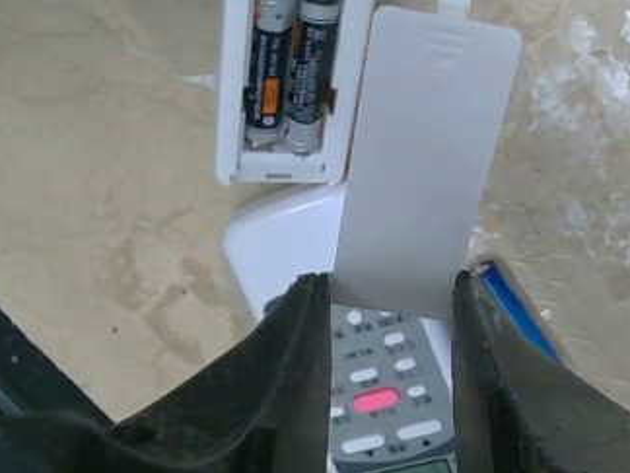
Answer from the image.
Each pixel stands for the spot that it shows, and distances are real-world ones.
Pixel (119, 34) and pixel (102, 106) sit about 2 cm from each other.
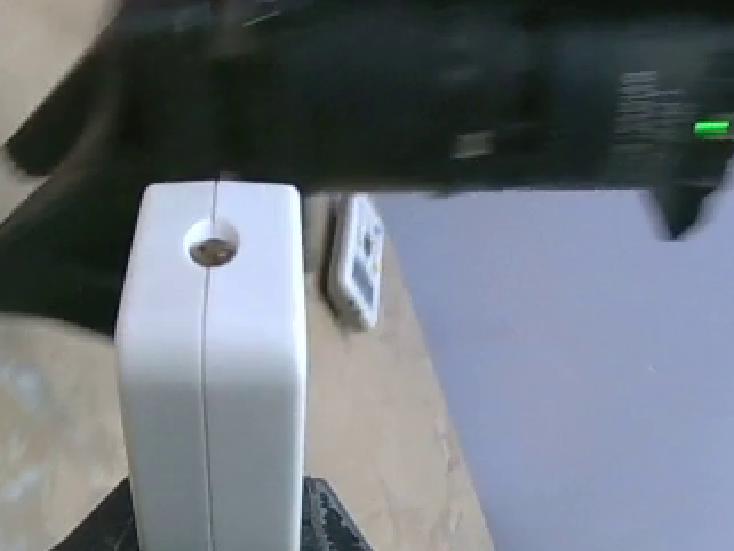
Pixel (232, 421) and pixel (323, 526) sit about 3 cm from each other.
